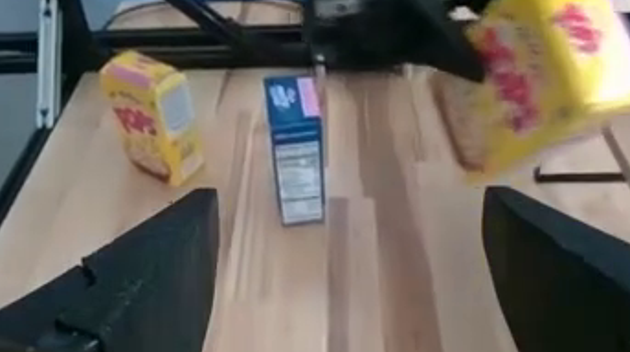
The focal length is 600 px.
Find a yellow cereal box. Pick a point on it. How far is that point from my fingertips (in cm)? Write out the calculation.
Where the fingertips would meet: at (359, 210), depth: about 10.9 cm
Yellow cereal box: at (146, 87), depth: about 53.0 cm
Ahead = object depth - fingertip depth = 53.0 - 10.9 = 42.1 cm
Right of the fingertips: about -14.8 cm
Down from the fingertips: about -3.8 cm
Straight-line distance = sqrt(ahead^2 + right^2 + down^2) = sqrt(42.1^2 + (-14.8)^2 + (-3.8)^2) = 44.8 cm
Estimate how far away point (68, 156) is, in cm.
64.8
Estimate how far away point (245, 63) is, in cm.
76.1
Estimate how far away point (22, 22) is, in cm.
257.0
